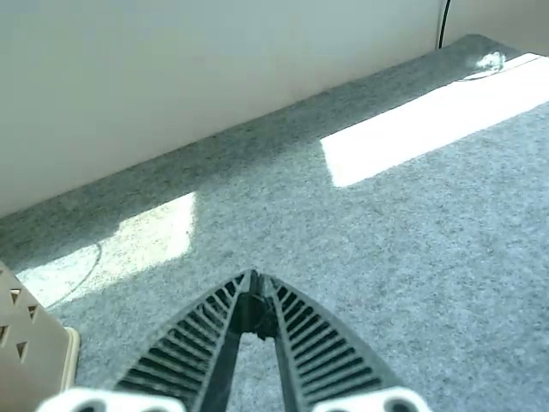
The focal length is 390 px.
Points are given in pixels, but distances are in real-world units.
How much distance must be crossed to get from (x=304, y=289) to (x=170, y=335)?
6.48 inches

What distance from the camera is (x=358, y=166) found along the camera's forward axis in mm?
355

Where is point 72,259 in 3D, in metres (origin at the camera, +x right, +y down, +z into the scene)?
(-0.184, 0.046, 0.338)

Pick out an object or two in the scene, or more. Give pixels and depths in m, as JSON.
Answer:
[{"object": "plain white wall", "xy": [172, 86], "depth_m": 0.423}]

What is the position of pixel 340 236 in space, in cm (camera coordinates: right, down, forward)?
(4.2, 2.2, 29.0)

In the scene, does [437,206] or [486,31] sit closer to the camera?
[437,206]

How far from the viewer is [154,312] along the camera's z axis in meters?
0.271

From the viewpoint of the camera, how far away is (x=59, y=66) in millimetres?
371

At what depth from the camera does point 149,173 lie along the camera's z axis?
1.407ft

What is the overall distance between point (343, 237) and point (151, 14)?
286 millimetres

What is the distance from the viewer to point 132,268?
31.2 centimetres

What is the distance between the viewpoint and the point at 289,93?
484 millimetres

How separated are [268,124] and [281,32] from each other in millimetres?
103

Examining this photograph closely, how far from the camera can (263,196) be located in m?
0.350

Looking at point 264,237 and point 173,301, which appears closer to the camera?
point 173,301

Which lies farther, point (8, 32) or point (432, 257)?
point (8, 32)

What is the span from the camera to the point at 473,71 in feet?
1.479

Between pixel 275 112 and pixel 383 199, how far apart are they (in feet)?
0.736
